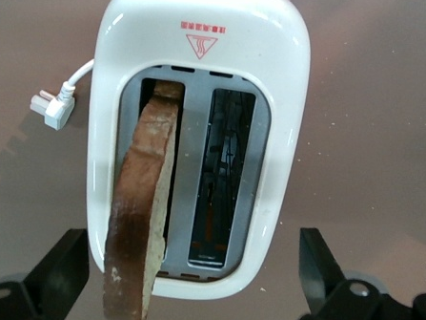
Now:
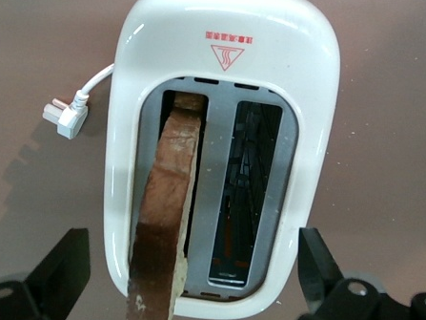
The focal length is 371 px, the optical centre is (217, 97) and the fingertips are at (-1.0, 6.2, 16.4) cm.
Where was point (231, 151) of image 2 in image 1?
[208, 137]
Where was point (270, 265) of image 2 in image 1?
[246, 247]
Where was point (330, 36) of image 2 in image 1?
[300, 27]
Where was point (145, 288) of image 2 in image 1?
[120, 260]
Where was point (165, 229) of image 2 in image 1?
[139, 204]
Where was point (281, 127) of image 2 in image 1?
[255, 113]
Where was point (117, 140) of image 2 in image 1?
[98, 126]
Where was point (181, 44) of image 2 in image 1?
[158, 33]
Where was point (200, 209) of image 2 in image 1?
[179, 193]
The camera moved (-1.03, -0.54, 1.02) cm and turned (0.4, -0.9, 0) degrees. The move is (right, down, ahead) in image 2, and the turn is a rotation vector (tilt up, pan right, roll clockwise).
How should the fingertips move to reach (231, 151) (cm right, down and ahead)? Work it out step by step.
In image 1: (208, 137)
Lens distortion: small
Without the rotation = (208, 137) rotated by (-0.4, 0.9, 0) degrees = (214, 140)
Disparity in x = 214 − 231 = -17 px
Pixels from centre = 214 − 217 = -3 px
Depth = (focal length × move right − pixels from centre × move ahead) / disparity = (371 × (-1.03) − (-3) × 1.02) / (-17) = (-382.13 − (-3.06)) / (-17) = -379.07 / (-17) = 22.3 cm
Right of the camera = (x − centre x) × depth / focal length = (231 − 217) × 22.3 / 371 = 0.8 cm
Down from the camera = (y − centre y) × depth / focal length = (151 − 97) × 22.3 / 371 = 3.2 cm
Offset = (right, down, depth) − fingertips = (0.8, 3.2, 22.3) − (-1.0, 6.2, 16.4) = (1.8, -3.0, 5.9) cm
Between the fingers? no
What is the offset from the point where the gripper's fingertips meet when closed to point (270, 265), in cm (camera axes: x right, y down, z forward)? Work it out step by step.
In image 1: (246, 247)
Lens distortion: small
Without the rotation = (246, 247) rotated by (-0.4, 0.9, 0) degrees = (252, 250)
Disparity in x = 252 − 270 = -18 px
Pixels from centre = 252 − 217 = 35 px
Depth = (focal length × move right − pixels from centre × move ahead) / disparity = (371 × (-1.03) − 35 × 1.02) / (-18) = (-382.13 − 35.7) / (-18) = -417.83 / (-18) = 23.2 cm
Right of the camera = (x − centre x) × depth / focal length = (270 − 217) × 23.2 / 371 = 3.3 cm
Down from the camera = (y − centre y) × depth / focal length = (265 − 97) × 23.2 / 371 = 10.5 cm
Offset = (right, down, depth) − fingertips = (3.3, 10.5, 23.2) − (-1.0, 6.2, 16.4) = (4.3, 4.3, 6.8) cm
Between the fingers? no
